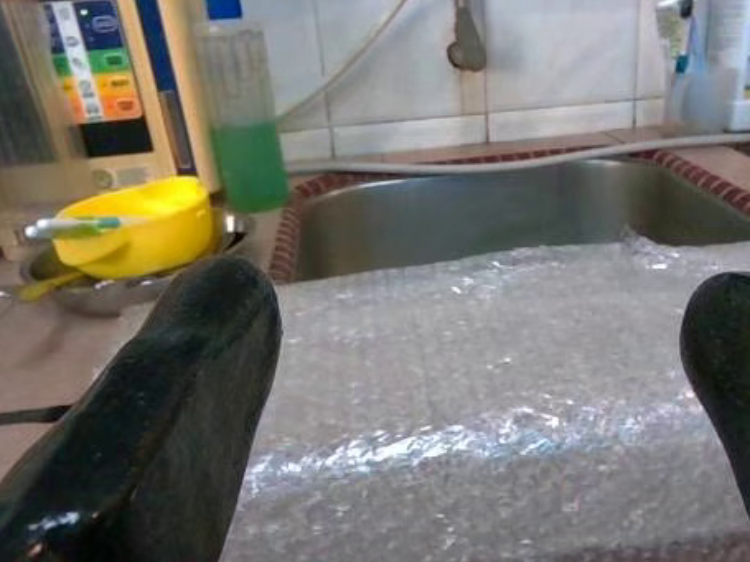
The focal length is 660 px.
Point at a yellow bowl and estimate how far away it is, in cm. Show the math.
Pixel: (172, 236)
Edges: (56, 250), (212, 213)
Size in pixels = √((212 − 56)² + (250 − 213)²) = 160 px
Real size ≈ 10.8 cm
Depth = focal length × real size ÷ size in pixels = 660 × 10.8 ÷ 160 = 44.6 cm
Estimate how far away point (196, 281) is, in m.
0.090
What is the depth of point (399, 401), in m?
0.312
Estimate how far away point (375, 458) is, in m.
0.291
